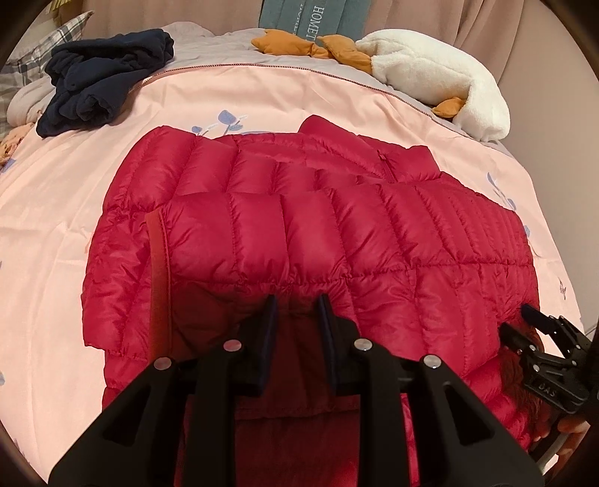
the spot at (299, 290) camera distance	12 cm
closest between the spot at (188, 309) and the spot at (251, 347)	The spot at (251, 347)
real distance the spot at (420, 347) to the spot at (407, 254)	6 cm
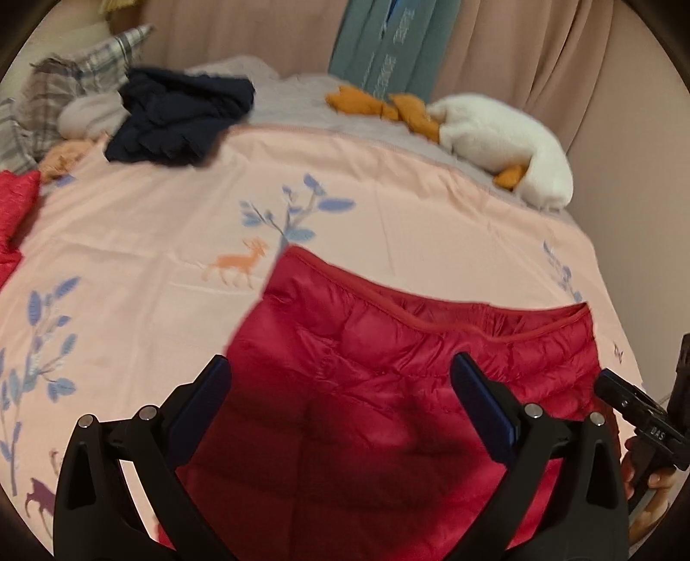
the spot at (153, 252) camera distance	25 cm
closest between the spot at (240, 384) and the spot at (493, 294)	The spot at (240, 384)
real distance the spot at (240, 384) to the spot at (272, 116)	53 cm
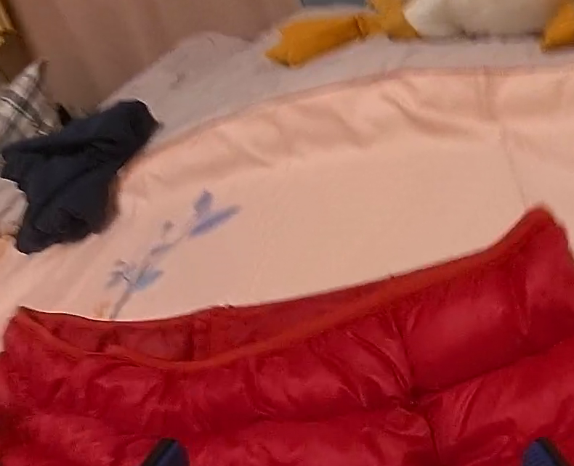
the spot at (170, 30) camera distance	129 cm
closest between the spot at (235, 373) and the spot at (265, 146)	The spot at (235, 373)
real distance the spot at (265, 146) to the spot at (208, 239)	15 cm
